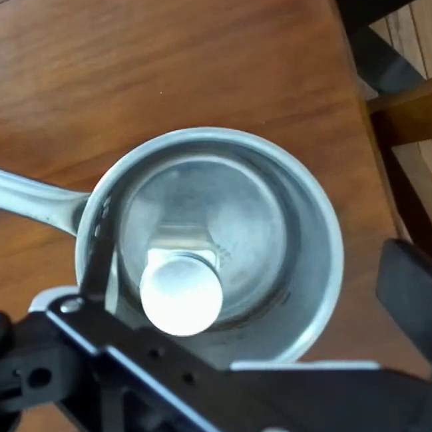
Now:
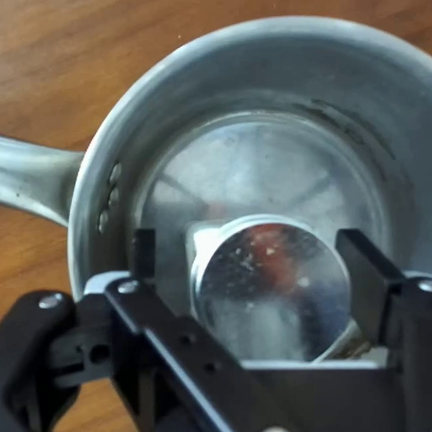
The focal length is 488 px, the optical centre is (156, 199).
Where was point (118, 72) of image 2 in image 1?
[116, 114]
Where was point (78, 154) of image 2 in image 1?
[85, 194]
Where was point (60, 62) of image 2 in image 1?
[76, 103]
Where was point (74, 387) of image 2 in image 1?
on the gripper
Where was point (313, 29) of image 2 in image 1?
[229, 136]
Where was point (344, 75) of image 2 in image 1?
[254, 154]
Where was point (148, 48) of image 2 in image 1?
[139, 98]
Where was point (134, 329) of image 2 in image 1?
on the gripper
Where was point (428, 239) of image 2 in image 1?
[302, 254]
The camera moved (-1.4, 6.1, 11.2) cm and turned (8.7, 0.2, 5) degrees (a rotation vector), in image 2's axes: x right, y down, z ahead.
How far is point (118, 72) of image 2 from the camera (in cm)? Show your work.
Same point in image 1: (116, 114)
Lens distortion: small
Without the rotation = (116, 114) rotated by (-8.7, -0.2, -5) degrees = (111, 193)
Shift in y = 193 - 72 = 121 px
Pixels from centre = 193 - 199 = -6 px
Depth = (focal length * move down - pixels from centre * move ahead) / shift = (488 * 6.1 - (-6) * 11.2) / 121 = (2976.8 - (-67.2)) / 121 = 3044 / 121 = 25.2 cm
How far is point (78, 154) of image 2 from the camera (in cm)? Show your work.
Same point in image 1: (85, 194)
Lens distortion: small
Without the rotation = (85, 194) rotated by (-8.7, -0.2, -5) degrees = (86, 275)
Shift in y = 275 - 154 = 121 px
Pixels from centre = 275 - 199 = 76 px
Depth = (focal length * move down - pixels from centre * move ahead) / shift = (488 * 6.1 - 76 * 11.2) / 121 = (2976.8 - 851.2) / 121 = 2125.6 / 121 = 17.6 cm
